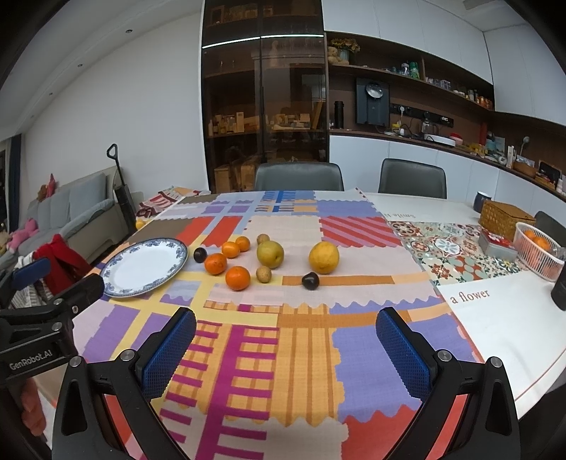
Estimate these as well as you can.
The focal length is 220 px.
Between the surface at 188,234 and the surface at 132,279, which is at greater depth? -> The surface at 188,234.
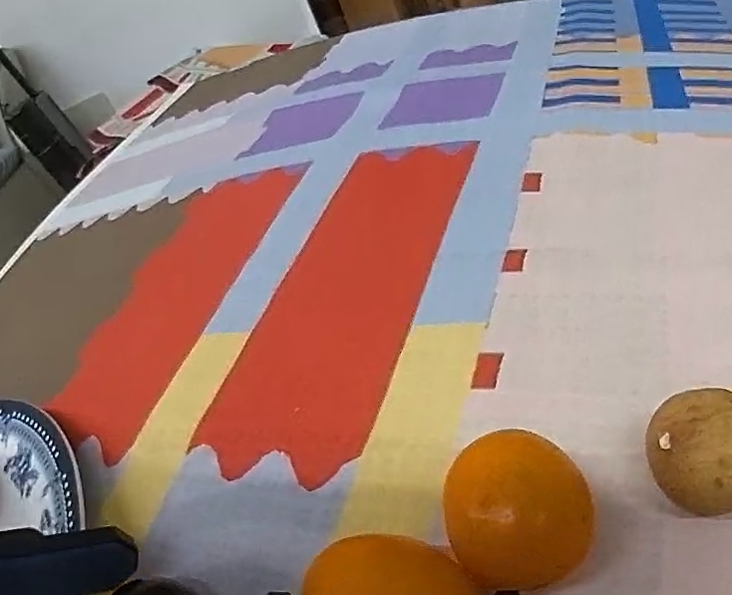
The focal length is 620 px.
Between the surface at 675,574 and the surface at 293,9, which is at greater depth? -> The surface at 293,9.
